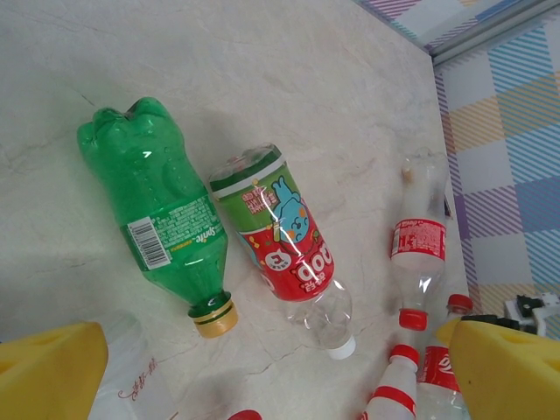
A card covers exactly one half of the image, right or left. Which half must it be if the green bottle at <157, 201> is hidden?
Options: right | left

left

If a marble started at the green bottle at <157, 201> and rolled straight toward the right edge of the photo, would it cross the photo's centre line?
Options: yes | no

yes

